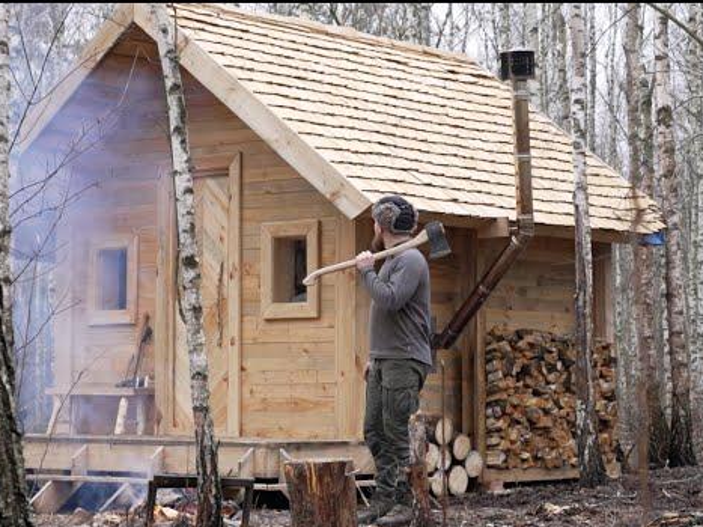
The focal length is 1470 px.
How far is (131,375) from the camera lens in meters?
14.1

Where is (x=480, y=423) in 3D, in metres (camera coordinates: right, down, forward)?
(1.17, 1.45, 13.34)

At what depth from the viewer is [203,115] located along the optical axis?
13665 mm

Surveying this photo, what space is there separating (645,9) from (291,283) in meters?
27.5

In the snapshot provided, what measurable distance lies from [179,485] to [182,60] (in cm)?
514

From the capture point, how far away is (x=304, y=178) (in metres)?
12.4

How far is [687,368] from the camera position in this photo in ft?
51.0

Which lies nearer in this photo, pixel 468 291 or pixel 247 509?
pixel 247 509

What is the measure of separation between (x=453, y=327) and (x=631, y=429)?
799 cm

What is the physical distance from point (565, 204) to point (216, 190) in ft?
10.8

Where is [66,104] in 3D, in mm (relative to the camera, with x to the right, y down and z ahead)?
(-2781, -1553, 14326)

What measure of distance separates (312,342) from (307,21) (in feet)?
13.7

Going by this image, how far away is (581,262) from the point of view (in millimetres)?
12754

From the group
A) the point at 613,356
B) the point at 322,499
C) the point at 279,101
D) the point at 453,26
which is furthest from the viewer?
the point at 453,26

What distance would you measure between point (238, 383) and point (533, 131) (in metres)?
4.71

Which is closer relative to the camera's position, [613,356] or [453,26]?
[613,356]

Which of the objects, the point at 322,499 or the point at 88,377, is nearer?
the point at 322,499

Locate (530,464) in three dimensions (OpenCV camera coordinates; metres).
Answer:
(1.66, 1.86, 13.65)

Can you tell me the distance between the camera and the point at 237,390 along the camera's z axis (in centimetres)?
1300

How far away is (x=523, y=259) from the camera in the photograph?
14122 millimetres

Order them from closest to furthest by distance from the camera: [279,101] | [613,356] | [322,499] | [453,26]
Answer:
1. [322,499]
2. [279,101]
3. [613,356]
4. [453,26]

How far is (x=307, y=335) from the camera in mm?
12678

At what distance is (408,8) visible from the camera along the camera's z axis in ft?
100
